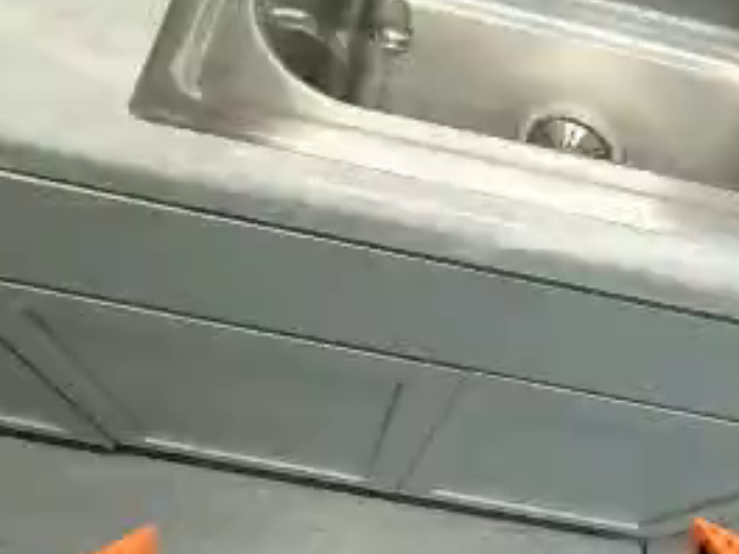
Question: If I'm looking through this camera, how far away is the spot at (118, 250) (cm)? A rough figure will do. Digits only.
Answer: 48

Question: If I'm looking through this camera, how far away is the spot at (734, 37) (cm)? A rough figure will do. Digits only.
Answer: 74

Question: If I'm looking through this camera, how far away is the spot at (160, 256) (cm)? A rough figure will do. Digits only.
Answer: 47

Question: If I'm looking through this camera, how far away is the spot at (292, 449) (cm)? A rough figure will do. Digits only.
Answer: 93

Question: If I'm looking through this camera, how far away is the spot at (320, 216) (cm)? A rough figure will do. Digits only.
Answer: 40

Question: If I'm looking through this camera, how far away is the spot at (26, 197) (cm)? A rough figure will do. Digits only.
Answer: 44

